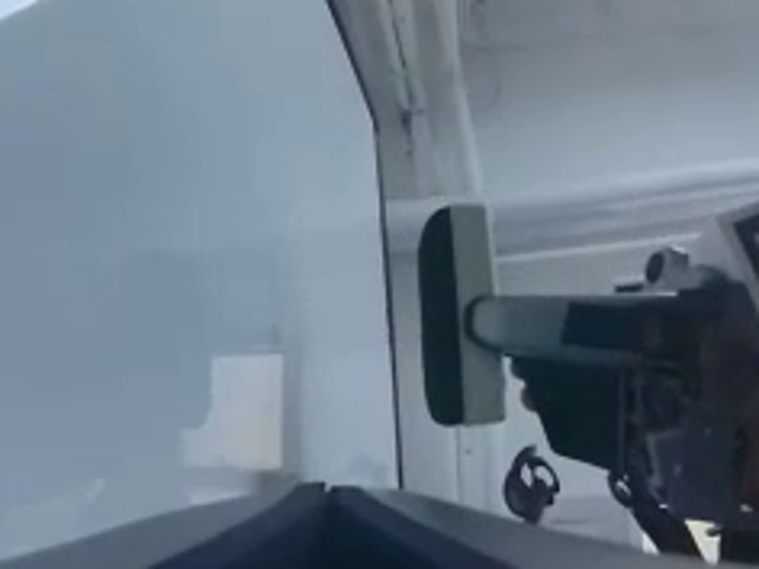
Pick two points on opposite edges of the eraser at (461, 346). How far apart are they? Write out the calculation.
Actual size ≈ 10.8 cm
Edge pixels: (454, 203), (465, 425)
Apparent size = √((465 - 454)² + (425 - 203)²) = 222 px
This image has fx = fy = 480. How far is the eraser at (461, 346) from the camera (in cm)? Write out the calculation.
Depth = focal length · actual size / apparent size = 480 · 10.8 / 222 = 23.4 cm
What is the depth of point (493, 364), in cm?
22.3
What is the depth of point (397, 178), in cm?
234.5
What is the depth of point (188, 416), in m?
0.171
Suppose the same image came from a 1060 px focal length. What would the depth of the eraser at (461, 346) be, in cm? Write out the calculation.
Depth = focal length · actual size / apparent size = 1060 · 10.8 / 222 = 51.6 cm
